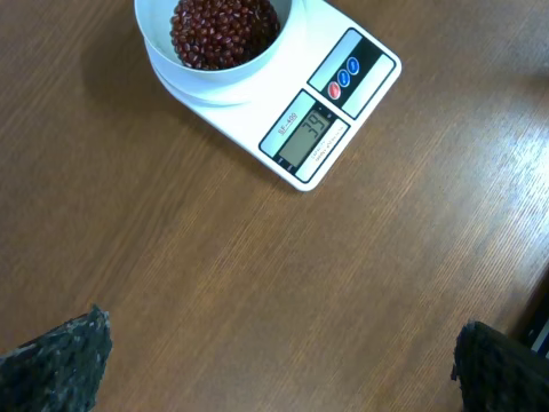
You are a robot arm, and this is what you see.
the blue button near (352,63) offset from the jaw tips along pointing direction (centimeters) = 29.0
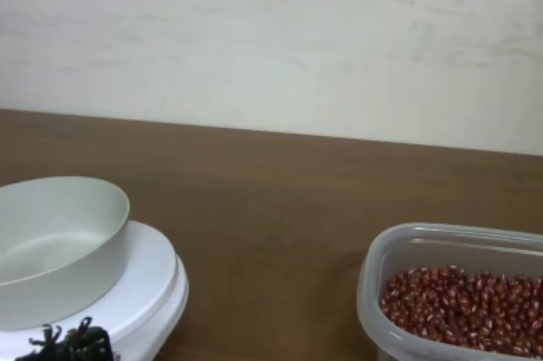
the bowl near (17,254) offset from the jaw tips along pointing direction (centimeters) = 19.8
